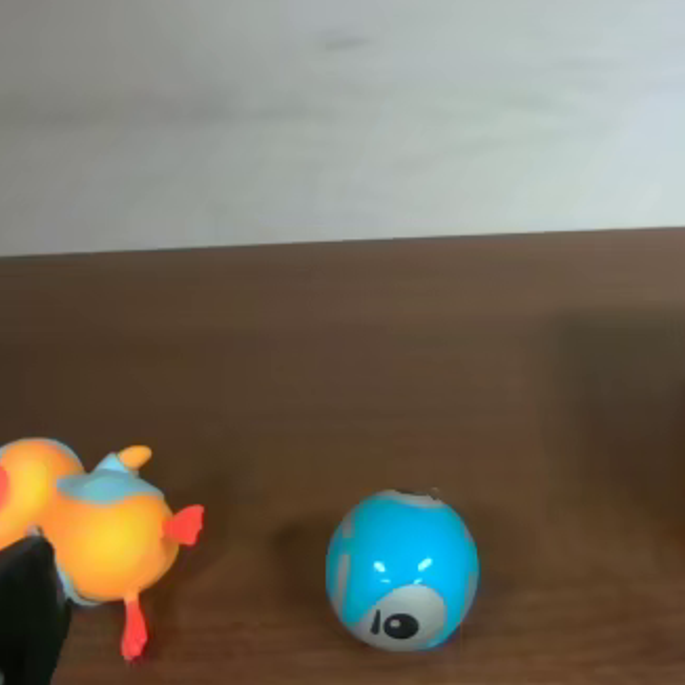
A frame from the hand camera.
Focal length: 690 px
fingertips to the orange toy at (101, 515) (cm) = 22
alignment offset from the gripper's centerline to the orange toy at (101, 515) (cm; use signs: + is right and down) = [-12, 11]
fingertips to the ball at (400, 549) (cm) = 16
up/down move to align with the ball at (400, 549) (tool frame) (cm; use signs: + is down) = 11
